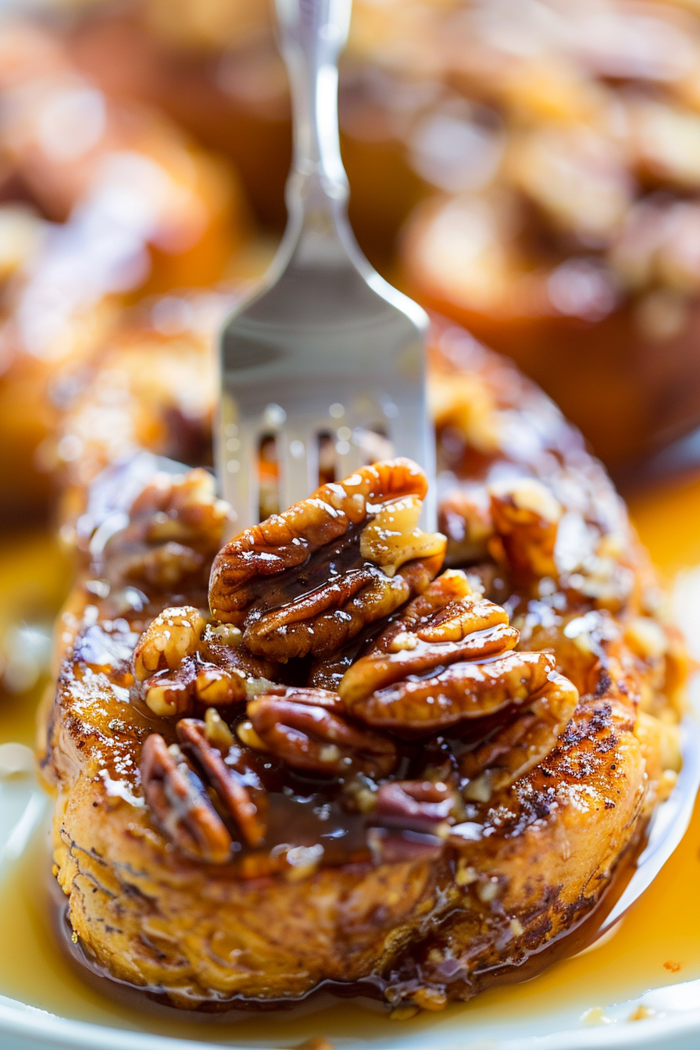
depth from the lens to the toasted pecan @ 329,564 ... 0.192 metres
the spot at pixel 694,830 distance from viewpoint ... 0.208 metres
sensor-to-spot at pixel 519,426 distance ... 0.239 metres
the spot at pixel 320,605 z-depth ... 0.188 metres
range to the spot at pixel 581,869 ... 0.190 metres
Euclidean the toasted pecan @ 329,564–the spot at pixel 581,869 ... 0.046 metres
